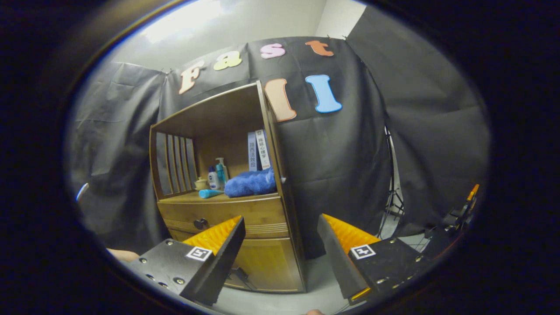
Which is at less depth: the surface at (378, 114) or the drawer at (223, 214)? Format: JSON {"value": "drawer at (223, 214)"}
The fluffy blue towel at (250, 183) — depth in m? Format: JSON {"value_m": 0.373}
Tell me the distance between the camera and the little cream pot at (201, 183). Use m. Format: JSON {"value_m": 0.674}
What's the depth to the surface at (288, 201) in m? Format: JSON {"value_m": 0.445}
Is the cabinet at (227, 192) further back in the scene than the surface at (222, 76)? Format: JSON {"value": false}
